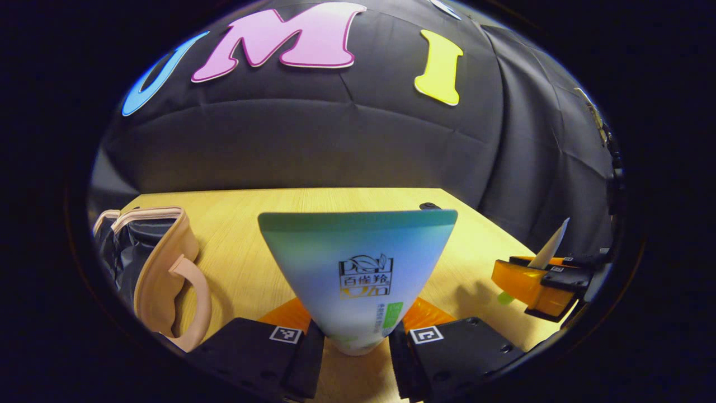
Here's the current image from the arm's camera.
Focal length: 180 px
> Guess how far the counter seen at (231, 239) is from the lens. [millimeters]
243 millimeters
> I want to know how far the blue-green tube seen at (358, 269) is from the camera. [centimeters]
5.3 centimeters
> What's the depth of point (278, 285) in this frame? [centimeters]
18.4 centimeters
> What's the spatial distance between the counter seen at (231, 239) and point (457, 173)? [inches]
24.0 inches
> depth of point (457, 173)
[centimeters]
49.4 centimeters
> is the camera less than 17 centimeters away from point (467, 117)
no
